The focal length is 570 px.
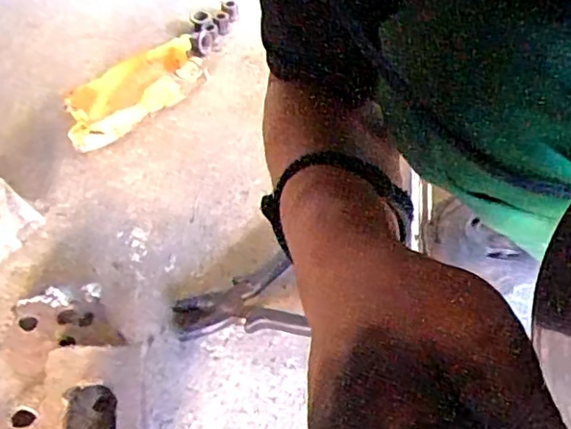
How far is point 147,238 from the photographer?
565 mm

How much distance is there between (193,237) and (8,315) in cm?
17.8

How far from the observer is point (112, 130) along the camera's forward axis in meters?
0.62

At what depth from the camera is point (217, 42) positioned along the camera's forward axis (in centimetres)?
76.6

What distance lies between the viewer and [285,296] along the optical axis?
0.52m

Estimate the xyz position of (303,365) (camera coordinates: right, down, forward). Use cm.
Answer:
(1.5, 12.9, 49.1)

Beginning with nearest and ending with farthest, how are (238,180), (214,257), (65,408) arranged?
(65,408), (214,257), (238,180)

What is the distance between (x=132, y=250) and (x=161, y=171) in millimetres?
106

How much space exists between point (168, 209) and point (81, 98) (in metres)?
0.18

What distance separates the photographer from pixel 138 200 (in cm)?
59.1

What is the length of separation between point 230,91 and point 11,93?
0.26 meters

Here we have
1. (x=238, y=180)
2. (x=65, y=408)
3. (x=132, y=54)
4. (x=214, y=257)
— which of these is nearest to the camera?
(x=65, y=408)

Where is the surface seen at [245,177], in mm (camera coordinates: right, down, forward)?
(-43, -40, 622)

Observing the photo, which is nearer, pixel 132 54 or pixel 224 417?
pixel 224 417

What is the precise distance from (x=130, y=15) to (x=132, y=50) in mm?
78

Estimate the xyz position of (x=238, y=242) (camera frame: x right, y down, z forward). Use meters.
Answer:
(-0.046, 0.028, 0.565)

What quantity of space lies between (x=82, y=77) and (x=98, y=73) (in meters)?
0.02

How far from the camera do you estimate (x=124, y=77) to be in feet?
2.30

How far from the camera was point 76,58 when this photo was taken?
0.73 meters

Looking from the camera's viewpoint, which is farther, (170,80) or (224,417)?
(170,80)

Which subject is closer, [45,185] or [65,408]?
[65,408]

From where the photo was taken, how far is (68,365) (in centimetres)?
45.7

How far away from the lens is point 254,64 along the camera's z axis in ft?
2.47
